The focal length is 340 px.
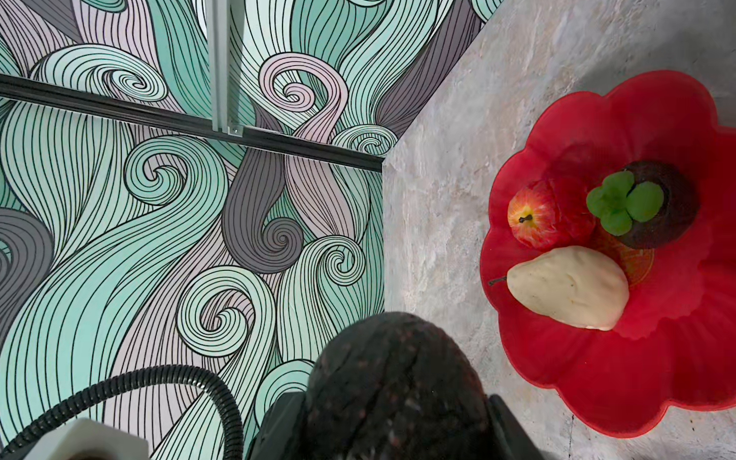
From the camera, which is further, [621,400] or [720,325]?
[621,400]

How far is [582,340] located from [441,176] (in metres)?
0.351

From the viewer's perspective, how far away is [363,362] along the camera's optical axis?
82 mm

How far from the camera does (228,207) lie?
30.89 inches

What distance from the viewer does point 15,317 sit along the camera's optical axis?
2.026ft

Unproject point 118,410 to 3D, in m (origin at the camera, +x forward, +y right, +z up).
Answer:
(0.628, -0.419, -0.285)

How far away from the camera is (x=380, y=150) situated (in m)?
0.899

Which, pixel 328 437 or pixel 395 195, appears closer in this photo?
pixel 328 437

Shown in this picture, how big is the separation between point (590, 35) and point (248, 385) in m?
0.756

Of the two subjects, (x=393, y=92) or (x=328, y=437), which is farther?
(x=393, y=92)

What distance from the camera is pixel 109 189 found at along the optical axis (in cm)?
71.8

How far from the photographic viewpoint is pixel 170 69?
26.23 inches

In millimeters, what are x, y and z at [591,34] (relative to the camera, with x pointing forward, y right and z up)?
(330, 233, 190)

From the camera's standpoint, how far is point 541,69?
391 mm

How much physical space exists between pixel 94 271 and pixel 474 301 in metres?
0.676

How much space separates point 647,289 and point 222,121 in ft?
2.560

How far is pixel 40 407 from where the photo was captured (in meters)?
0.597
